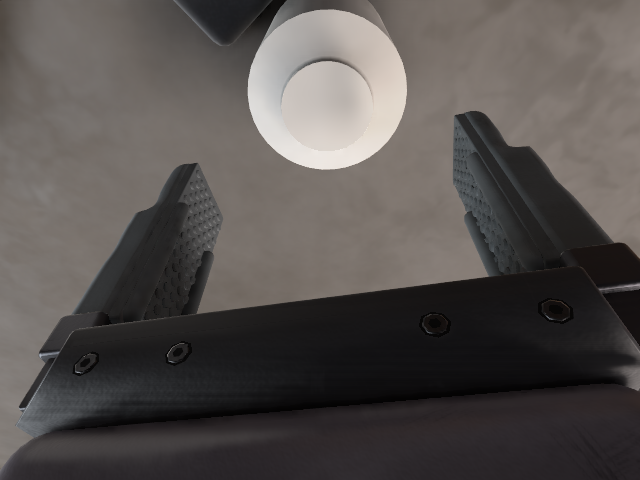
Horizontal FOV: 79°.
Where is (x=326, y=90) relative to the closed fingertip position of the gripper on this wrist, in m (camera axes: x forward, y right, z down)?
(0.021, 0.000, -0.040)

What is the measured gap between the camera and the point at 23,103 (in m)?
0.274

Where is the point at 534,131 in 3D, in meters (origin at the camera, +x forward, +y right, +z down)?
(0.283, 0.156, -0.079)

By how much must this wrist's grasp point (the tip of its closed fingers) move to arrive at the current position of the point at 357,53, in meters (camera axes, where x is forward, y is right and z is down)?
(0.017, 0.013, -0.054)

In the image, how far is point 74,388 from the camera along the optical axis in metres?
0.066

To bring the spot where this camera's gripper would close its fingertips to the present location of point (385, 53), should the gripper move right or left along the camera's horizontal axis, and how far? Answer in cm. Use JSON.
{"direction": "right", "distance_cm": 2.6}

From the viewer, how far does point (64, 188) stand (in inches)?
12.59

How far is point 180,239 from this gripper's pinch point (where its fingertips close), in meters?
0.061

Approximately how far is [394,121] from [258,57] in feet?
0.232

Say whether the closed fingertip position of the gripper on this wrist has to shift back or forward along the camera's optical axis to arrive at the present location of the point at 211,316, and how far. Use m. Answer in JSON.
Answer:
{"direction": "back", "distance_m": 0.079}

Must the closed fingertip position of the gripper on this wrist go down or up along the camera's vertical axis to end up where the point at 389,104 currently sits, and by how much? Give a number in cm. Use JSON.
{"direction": "up", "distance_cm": 3.7}

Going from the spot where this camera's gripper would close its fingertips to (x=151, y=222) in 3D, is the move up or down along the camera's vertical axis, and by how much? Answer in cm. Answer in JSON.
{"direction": "down", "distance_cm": 2.1}

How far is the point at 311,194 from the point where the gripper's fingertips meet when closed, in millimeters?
170

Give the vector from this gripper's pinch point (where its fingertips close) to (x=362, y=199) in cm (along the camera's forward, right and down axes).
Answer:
(17.2, 3.3, -0.7)

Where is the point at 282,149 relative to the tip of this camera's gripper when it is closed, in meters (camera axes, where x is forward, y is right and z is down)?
(0.051, -0.022, -0.020)

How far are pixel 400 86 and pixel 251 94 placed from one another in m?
0.070

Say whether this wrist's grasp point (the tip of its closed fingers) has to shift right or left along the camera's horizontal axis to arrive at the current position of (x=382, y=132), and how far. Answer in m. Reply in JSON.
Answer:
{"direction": "right", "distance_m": 0.028}

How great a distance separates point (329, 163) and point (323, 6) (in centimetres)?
7.2

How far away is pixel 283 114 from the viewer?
0.588 ft

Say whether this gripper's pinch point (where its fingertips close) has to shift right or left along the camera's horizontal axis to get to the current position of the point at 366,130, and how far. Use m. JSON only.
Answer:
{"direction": "right", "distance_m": 0.020}
